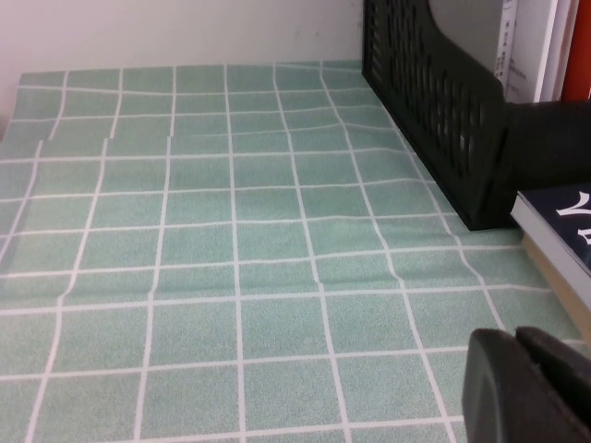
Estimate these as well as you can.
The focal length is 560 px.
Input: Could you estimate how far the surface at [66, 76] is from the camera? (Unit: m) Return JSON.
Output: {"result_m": 0.545}
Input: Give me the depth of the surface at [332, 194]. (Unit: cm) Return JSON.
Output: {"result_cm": 41.9}
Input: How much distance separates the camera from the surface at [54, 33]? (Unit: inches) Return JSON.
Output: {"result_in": 20.9}
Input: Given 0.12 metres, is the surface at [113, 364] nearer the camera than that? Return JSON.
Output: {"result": false}
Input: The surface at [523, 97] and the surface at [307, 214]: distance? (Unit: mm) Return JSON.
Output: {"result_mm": 157}
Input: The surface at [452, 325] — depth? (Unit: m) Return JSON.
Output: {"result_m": 0.318}
